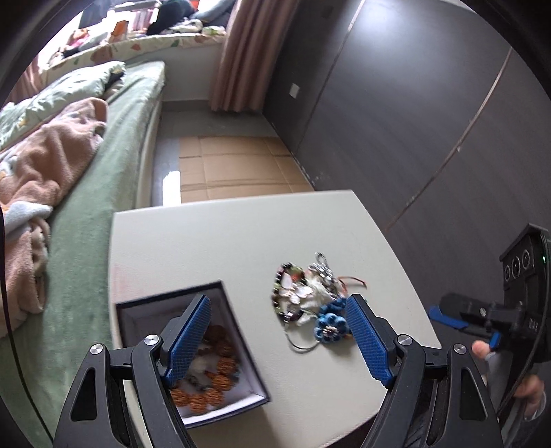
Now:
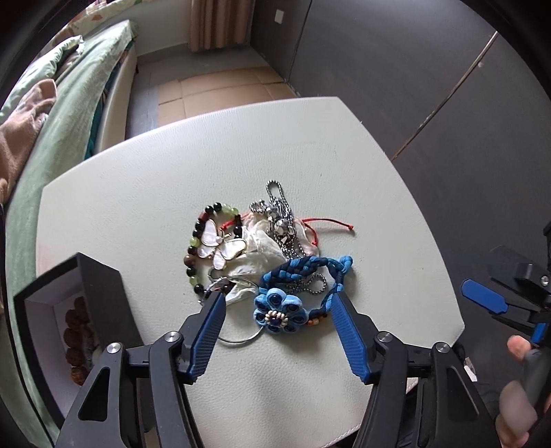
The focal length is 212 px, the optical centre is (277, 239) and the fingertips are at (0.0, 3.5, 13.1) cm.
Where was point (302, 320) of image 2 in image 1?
[345, 332]
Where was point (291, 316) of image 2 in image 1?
[340, 329]
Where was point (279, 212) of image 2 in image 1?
[326, 272]
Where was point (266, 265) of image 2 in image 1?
[322, 302]
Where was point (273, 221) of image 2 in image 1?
[324, 277]
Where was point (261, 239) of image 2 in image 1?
[320, 287]
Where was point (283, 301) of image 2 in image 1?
[336, 320]
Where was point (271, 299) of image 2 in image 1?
[329, 319]
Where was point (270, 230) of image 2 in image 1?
[322, 282]
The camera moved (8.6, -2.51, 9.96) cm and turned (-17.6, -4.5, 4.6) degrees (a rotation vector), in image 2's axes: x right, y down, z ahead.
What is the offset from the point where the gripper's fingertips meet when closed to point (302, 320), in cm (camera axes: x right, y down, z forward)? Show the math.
In image 1: (345, 332)
Lens distortion: too large to triangulate
Depth by eye ≈ 13.8 cm
Right of the camera ≈ 1.8 cm
Down from the camera ≈ 5.6 cm
Offset = (right, down, depth) − fingertips = (1.8, 5.6, 13.8) − (0.0, 3.5, 13.1) = (1.8, 2.1, 0.7) cm
Is that point where the fingertips would close? no
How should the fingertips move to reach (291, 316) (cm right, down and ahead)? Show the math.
In image 1: (340, 329)
Lens distortion: too large to triangulate
Depth by eye ≈ 13.6 cm
Right of the camera ≈ 1.0 cm
Down from the camera ≈ 5.2 cm
Offset = (right, down, depth) − fingertips = (1.0, 5.2, 13.6) − (0.0, 3.5, 13.1) = (1.0, 1.7, 0.5) cm
Is that point where the fingertips would close? maybe
